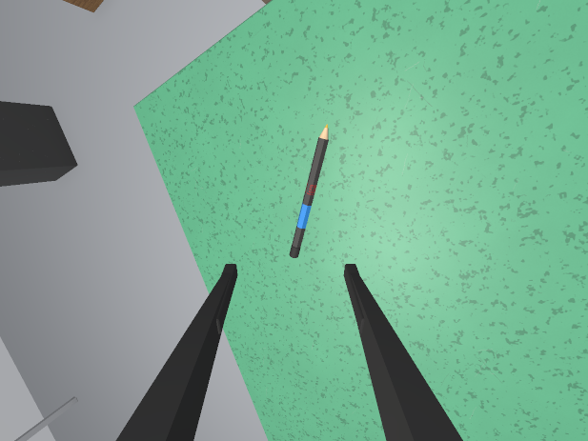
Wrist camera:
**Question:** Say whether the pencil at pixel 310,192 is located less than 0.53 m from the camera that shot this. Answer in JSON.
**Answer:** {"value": true}

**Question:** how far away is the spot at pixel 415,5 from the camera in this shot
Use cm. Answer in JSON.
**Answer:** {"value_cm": 17}

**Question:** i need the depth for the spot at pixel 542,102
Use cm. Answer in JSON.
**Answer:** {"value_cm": 15}

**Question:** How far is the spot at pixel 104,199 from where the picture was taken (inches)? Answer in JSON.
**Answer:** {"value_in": 58}

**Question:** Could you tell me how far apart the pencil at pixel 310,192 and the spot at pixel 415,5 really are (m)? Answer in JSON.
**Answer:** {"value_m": 0.14}

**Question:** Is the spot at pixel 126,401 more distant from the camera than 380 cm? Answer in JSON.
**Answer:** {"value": false}

